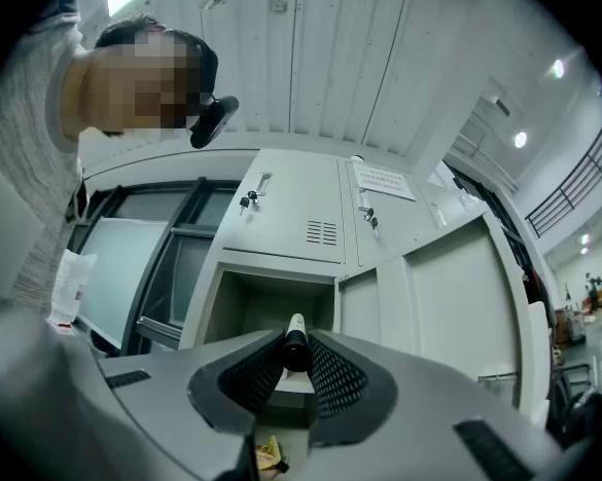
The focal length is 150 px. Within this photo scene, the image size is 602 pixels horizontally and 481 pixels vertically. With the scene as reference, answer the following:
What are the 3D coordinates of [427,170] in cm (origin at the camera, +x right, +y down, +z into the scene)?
(120.2, -68.9, 119.7)

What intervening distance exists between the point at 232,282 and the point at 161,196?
1.90 m

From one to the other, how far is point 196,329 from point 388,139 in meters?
1.98

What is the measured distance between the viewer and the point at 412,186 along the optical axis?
51.9 centimetres

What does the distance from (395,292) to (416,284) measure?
0.091ft

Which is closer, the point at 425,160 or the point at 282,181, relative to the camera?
the point at 282,181

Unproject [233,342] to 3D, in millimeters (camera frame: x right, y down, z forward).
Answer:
(-38, 57, 73)

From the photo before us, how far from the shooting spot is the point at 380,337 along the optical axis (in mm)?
176

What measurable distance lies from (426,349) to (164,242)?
1.55m

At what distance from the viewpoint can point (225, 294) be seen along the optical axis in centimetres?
39.2

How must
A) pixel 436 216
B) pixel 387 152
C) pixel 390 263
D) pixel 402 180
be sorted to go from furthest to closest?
pixel 387 152 → pixel 402 180 → pixel 436 216 → pixel 390 263

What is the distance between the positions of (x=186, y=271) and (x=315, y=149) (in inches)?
61.80

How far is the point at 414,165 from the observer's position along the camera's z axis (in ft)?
4.44

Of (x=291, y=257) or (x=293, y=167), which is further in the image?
(x=293, y=167)

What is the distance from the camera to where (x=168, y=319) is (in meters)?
0.95

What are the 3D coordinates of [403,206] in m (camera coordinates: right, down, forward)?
(0.327, -0.113, 0.444)

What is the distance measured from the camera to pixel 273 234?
1.105 feet

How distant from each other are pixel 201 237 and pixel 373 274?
133.6cm

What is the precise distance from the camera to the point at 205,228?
3.790 ft

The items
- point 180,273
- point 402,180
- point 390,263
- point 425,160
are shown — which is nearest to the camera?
point 390,263

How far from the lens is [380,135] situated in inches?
52.25

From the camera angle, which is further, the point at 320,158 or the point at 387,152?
the point at 387,152

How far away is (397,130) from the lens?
123.5cm
